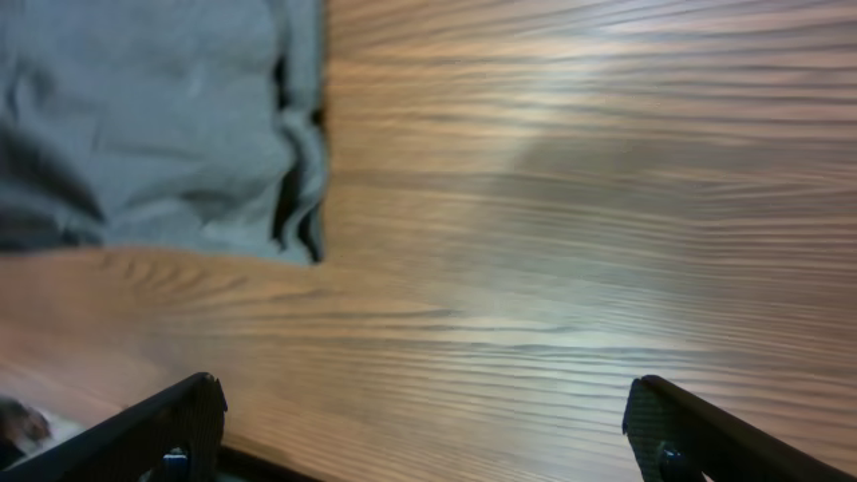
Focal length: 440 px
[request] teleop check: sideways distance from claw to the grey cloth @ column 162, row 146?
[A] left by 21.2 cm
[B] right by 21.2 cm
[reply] A
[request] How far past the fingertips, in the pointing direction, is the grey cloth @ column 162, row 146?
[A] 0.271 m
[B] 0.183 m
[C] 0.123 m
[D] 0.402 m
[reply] A
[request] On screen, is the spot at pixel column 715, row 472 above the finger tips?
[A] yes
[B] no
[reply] B
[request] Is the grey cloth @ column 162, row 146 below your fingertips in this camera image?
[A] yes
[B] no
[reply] B
